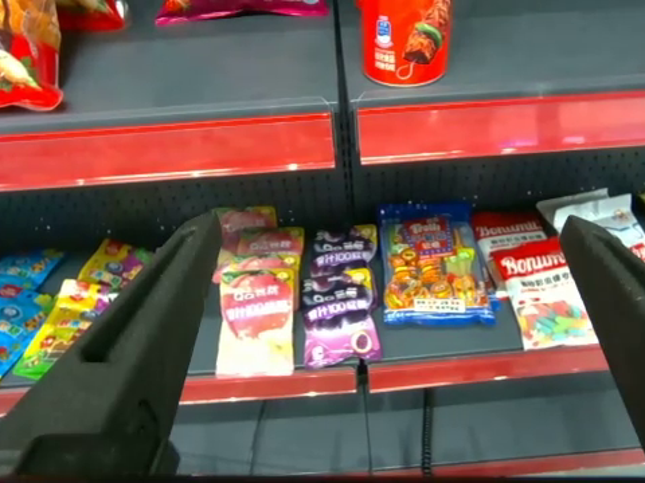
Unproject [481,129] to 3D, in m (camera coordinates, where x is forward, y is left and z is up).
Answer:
(0.301, -0.114, 0.079)

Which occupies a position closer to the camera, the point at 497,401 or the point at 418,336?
the point at 418,336

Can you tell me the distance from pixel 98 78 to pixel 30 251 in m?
0.593

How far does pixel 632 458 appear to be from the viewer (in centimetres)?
84.5

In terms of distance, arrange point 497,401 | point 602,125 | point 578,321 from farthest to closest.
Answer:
1. point 497,401
2. point 578,321
3. point 602,125

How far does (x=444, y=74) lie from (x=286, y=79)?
0.392ft

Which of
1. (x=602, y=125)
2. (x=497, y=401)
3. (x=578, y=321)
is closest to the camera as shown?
(x=602, y=125)

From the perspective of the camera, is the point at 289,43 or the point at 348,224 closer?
the point at 289,43

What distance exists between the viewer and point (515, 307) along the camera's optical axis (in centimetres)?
62.4

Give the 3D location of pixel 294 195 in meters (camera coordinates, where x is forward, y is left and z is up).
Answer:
(0.765, 0.044, 0.079)

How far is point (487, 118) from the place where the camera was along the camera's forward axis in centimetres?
29.7

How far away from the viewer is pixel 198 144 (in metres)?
0.320

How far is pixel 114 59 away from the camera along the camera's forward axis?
0.399 m

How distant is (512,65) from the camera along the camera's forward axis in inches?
12.45

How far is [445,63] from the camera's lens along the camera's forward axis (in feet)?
1.049

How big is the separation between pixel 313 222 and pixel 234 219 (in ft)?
0.461

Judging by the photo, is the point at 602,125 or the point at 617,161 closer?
the point at 602,125

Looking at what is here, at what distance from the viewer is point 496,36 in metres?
0.353

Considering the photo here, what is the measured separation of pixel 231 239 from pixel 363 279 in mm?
251

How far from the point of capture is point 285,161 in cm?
32.1

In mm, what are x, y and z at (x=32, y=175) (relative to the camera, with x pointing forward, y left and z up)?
(341, 211, 49)

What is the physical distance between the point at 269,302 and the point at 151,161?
366 mm

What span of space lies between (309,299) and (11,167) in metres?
0.425
